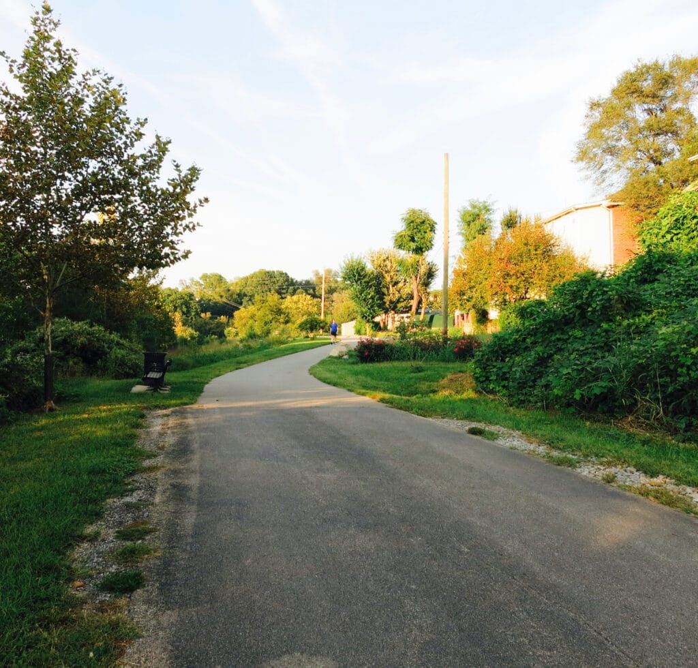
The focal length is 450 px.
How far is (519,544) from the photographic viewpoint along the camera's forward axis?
3430mm

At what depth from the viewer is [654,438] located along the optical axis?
6.64m

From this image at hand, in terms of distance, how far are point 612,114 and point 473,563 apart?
34040mm

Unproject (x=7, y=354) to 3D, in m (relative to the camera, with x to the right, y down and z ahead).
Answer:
(-6.79, 0.41, 8.97)

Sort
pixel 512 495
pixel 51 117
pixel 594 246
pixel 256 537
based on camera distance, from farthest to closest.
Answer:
pixel 594 246
pixel 51 117
pixel 512 495
pixel 256 537

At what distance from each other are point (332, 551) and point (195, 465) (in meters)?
2.84

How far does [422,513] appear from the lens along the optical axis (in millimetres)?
4023

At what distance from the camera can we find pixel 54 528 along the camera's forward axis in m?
3.52

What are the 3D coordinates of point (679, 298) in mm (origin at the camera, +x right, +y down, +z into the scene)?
(6411, -693, 8734)

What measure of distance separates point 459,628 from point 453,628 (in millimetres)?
29

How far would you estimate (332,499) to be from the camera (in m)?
4.36

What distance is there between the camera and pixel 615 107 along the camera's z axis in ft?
94.1

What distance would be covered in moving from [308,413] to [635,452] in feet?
18.2

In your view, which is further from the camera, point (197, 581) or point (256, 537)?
point (256, 537)

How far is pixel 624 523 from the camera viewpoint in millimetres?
3859

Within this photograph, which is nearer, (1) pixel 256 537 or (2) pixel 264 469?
(1) pixel 256 537

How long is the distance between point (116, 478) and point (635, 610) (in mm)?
4744

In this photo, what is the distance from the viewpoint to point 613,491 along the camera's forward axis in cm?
470

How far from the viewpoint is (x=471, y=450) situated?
20.6 feet

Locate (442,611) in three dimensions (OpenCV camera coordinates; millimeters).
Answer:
(534, 1592, 2590)

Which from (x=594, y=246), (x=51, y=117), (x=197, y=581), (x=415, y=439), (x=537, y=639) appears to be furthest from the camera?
(x=594, y=246)

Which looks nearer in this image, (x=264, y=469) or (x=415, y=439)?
(x=264, y=469)

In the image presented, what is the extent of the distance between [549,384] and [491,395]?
167 centimetres
